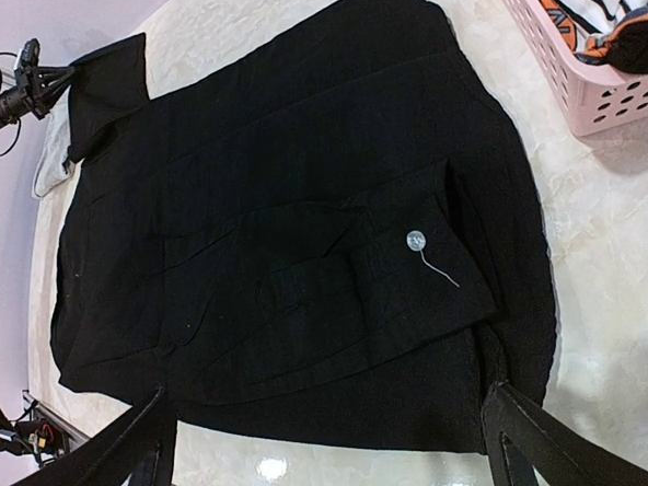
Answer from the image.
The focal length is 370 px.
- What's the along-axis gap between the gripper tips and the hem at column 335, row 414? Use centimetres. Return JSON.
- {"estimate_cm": 8.7}
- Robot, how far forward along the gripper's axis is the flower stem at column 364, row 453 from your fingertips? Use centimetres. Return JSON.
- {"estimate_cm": null}
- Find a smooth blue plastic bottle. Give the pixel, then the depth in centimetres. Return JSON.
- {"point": null, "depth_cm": null}
